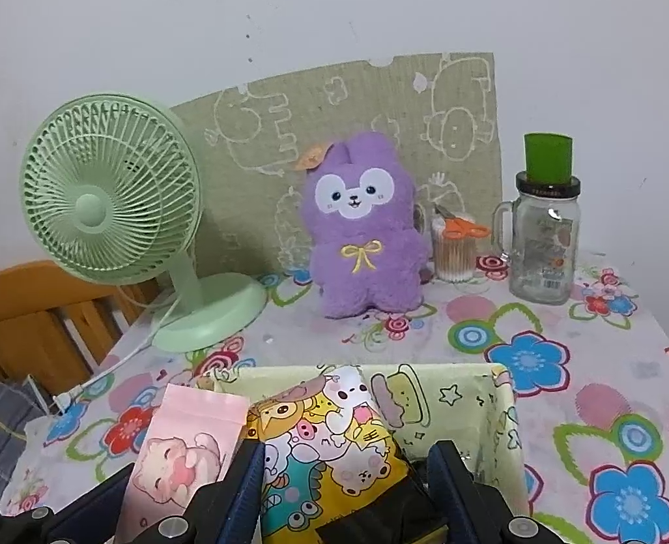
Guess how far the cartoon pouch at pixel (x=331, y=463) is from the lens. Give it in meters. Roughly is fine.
0.11

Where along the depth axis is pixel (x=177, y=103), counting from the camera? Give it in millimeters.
517

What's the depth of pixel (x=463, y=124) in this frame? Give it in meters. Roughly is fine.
0.48

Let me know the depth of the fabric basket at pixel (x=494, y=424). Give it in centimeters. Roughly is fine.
19

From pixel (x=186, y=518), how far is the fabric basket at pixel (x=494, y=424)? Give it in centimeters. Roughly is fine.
17

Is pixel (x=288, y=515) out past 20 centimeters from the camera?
No

